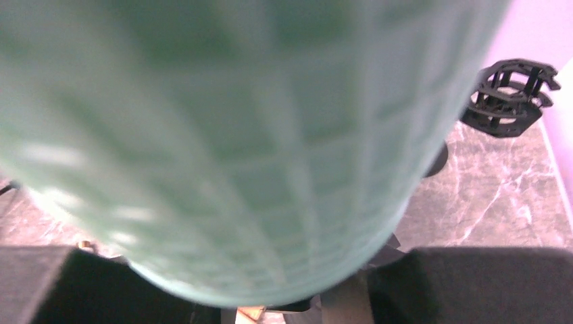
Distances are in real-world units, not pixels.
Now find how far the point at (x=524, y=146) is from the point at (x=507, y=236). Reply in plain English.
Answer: Straight-line distance, the point at (x=507, y=236) to the point at (x=524, y=146): 18.9 cm.
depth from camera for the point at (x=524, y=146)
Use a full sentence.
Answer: The z-distance from the camera to the point at (x=524, y=146) is 53.8 cm.
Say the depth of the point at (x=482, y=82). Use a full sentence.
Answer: The distance from the camera to the point at (x=482, y=82) is 33.1 cm.
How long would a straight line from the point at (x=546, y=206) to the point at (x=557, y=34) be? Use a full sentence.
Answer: Going straight from the point at (x=546, y=206) to the point at (x=557, y=34) covers 30.8 cm.
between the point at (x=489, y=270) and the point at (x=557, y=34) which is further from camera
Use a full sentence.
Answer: Of the point at (x=489, y=270) and the point at (x=557, y=34), the more distant from the viewpoint is the point at (x=557, y=34).
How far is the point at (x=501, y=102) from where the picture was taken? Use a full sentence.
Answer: Measured from the camera, the point at (x=501, y=102) is 31.9 cm away.
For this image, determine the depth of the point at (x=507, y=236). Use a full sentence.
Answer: Along the camera's viewing axis, the point at (x=507, y=236) is 46.0 cm out.
